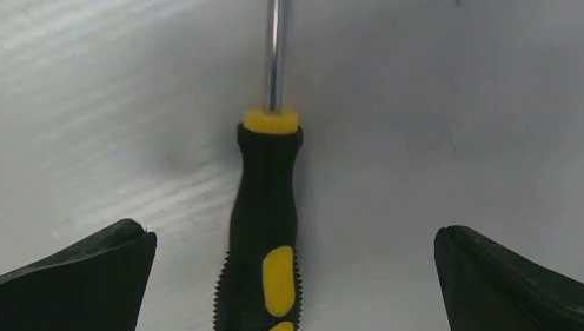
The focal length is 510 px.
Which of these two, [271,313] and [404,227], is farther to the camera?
[404,227]

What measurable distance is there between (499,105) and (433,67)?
28 millimetres

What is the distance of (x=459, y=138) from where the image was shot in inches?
6.92

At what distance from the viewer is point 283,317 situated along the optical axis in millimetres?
170

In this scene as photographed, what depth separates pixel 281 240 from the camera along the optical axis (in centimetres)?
16.6

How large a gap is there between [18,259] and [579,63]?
210 mm

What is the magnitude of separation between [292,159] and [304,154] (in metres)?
0.012

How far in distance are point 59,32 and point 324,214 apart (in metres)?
0.106

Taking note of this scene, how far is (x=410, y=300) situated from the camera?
200 millimetres

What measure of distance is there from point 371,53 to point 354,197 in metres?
0.051

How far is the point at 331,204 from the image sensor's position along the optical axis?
0.602 feet

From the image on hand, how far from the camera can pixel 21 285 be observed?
91mm

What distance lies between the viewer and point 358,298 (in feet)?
0.654

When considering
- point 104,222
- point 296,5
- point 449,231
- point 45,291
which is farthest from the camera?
point 104,222

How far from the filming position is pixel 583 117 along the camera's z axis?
17.5 cm

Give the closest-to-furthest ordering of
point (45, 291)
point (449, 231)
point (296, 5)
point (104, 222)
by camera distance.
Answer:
point (45, 291) < point (449, 231) < point (296, 5) < point (104, 222)

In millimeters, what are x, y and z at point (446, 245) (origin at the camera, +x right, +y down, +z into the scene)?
(42, 22, 136)

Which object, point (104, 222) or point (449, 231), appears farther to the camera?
point (104, 222)

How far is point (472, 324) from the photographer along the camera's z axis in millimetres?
115

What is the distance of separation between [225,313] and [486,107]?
11.4 centimetres

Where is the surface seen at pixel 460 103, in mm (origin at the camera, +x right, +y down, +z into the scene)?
(57, -21, 171)

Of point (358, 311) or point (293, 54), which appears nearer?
point (293, 54)

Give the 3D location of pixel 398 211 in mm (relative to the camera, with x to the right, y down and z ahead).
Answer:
(39, 17, 186)
